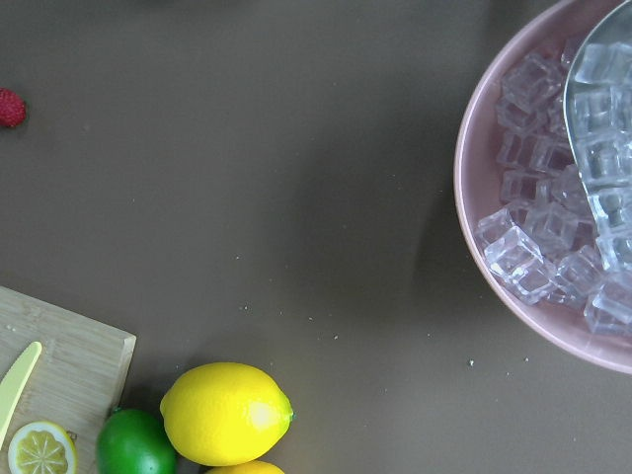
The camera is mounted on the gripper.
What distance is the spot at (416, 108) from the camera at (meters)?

0.338 m

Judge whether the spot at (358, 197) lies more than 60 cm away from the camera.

No

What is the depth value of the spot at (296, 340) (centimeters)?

34.9 cm

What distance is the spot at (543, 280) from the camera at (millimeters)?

264 mm

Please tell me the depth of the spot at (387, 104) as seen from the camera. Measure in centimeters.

34.2 cm

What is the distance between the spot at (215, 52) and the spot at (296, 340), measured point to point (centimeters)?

23.7 cm

